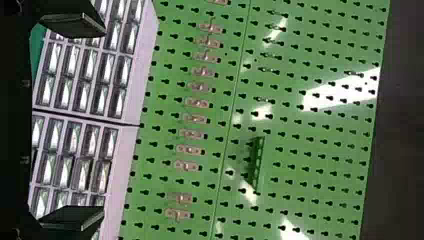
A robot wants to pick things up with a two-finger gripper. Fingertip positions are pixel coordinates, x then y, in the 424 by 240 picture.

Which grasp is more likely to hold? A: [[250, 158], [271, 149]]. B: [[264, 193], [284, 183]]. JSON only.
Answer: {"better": "A", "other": "misses"}

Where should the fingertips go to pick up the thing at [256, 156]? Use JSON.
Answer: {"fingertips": [[248, 171], [270, 163]]}

